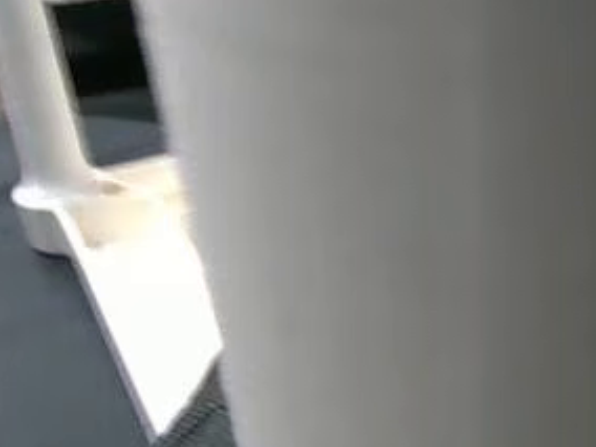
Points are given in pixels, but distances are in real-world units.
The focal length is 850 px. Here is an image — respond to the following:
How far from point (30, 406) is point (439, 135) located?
0.381m

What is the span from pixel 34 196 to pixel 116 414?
0.174 meters

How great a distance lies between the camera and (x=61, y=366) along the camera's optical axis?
0.414 meters

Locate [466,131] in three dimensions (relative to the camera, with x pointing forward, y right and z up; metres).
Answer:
(0.041, 0.008, 0.005)

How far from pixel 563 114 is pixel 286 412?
1.08 inches

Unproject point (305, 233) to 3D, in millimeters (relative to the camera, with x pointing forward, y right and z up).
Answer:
(48, 0, -1)

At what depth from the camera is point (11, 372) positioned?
41.7cm

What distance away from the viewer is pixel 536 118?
0.040 meters

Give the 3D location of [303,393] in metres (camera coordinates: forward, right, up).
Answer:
(0.054, 0.000, -0.011)

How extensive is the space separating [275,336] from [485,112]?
21mm

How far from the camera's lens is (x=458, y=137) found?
41mm

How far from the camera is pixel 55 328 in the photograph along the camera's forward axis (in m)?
0.443

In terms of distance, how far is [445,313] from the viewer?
0.150ft

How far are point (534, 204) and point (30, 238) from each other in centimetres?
49.1

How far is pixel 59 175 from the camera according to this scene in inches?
20.06

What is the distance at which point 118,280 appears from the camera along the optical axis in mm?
436

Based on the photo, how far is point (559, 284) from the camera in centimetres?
4.3
